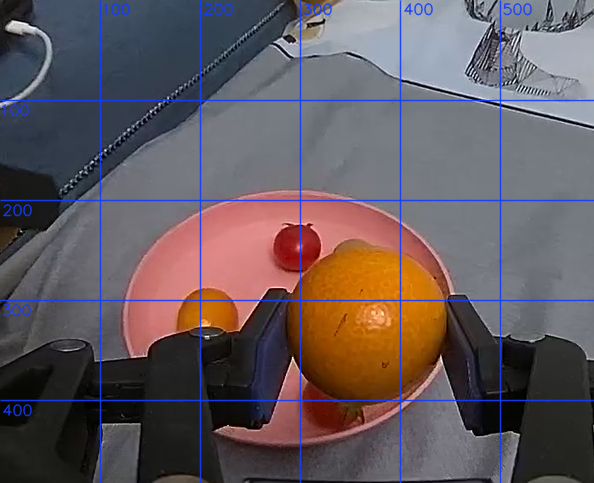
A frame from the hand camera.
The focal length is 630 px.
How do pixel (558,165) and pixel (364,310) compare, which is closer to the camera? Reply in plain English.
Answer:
Pixel (364,310), it seems.
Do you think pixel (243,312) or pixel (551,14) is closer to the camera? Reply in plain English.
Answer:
That's pixel (243,312).
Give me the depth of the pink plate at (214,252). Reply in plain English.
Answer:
About 43 cm from the camera.
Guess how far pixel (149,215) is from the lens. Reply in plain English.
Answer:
Looks like 45 cm.
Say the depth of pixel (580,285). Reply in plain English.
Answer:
Pixel (580,285) sits about 39 cm away.
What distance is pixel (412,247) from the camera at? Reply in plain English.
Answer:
Estimated at 41 cm.
